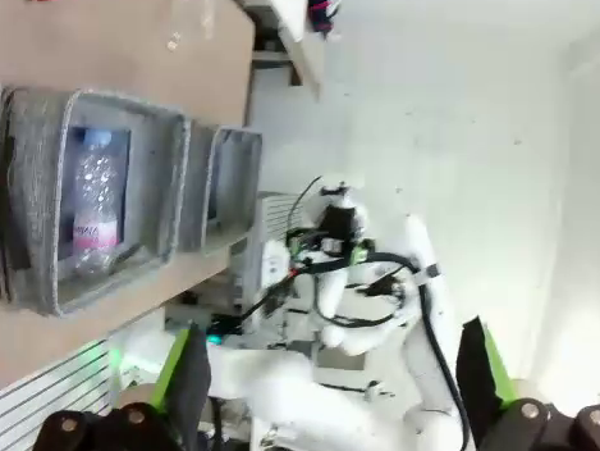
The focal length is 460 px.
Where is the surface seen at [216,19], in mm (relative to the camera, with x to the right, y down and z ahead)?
(-164, -401, 839)

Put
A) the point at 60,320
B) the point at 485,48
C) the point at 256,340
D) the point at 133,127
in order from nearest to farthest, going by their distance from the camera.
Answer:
the point at 60,320 → the point at 133,127 → the point at 256,340 → the point at 485,48

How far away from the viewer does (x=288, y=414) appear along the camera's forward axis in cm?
82.0

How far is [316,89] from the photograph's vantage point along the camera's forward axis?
2.923m

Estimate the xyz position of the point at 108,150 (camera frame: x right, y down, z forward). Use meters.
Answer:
(-0.228, -0.088, 0.513)

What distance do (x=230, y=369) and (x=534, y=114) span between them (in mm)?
3393

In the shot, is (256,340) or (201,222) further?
(256,340)

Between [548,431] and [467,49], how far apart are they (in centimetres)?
384.1

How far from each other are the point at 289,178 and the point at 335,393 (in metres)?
3.011

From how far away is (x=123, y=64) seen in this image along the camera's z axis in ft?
1.873

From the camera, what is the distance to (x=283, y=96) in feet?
12.282

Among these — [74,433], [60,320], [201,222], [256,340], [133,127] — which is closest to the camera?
[74,433]

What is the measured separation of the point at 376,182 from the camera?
144.51 inches

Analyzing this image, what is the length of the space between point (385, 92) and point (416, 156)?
57.0 centimetres

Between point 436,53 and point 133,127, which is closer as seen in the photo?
point 133,127

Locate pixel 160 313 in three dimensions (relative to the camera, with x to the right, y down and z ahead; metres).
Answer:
(-0.343, 0.217, 1.096)

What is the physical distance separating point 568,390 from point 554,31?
263.5cm

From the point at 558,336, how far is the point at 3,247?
141.06 inches

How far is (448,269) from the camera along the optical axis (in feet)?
11.989

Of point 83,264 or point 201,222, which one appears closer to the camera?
point 83,264

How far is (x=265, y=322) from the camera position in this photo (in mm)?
2280

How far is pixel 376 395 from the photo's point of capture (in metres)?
3.093

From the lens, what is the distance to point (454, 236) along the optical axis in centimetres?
361.5
